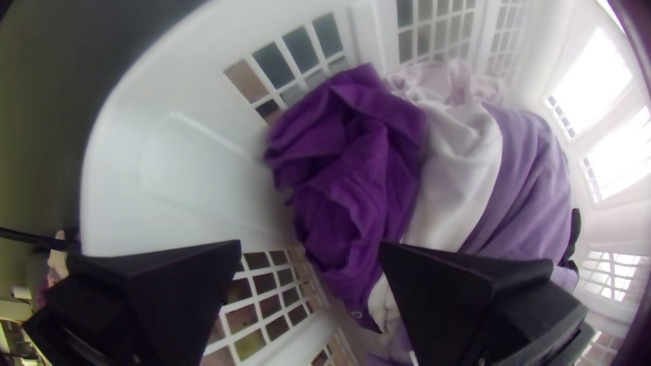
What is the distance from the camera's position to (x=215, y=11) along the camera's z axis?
0.099 m

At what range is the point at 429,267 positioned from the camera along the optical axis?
6.6 centimetres

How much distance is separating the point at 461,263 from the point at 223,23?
0.160 m

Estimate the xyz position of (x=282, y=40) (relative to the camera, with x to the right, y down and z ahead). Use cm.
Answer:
(-1.7, -9.5, 12.9)

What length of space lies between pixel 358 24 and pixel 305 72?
0.054 metres

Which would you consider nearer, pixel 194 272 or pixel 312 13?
pixel 194 272

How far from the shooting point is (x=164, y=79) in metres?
0.117

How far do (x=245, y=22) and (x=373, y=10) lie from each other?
0.089 meters

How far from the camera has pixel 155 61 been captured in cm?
10.7

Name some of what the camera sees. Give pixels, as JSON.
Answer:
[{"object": "basket", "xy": [196, 169]}, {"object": "purple garment", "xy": [360, 156]}]

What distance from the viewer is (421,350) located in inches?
2.52

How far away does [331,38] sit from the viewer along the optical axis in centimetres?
14.0

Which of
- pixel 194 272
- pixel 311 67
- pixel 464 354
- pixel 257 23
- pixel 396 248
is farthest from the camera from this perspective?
pixel 311 67

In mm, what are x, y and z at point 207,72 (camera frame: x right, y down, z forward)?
(-66, -75, 128)

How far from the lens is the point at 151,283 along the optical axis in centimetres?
4.7

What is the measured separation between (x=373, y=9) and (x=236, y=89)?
0.114 meters

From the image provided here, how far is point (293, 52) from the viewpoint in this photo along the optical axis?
0.463 ft
